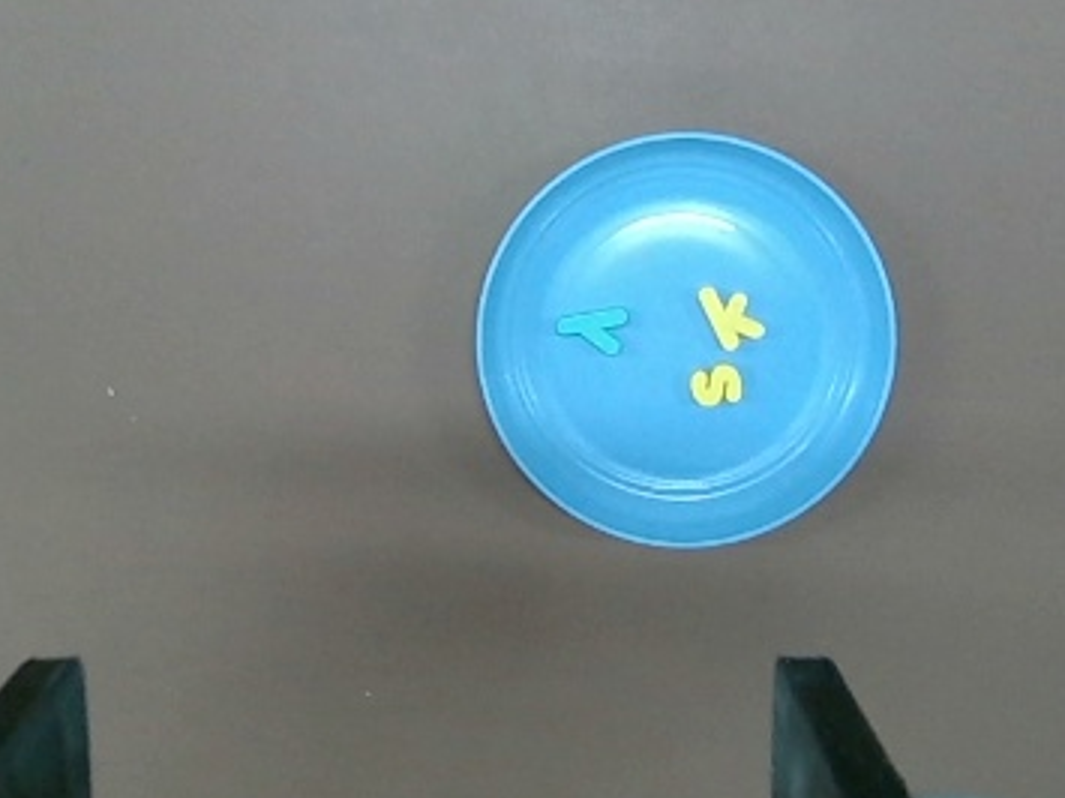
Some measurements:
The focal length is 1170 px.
width check, the blue plate at (688, 322) vs 40 centimetres: is it wider
A) No
B) Yes
-> A
How far from the camera would you say the blue plate at (688, 322) is?
A) 56.7 centimetres
B) 38.3 centimetres
-> A
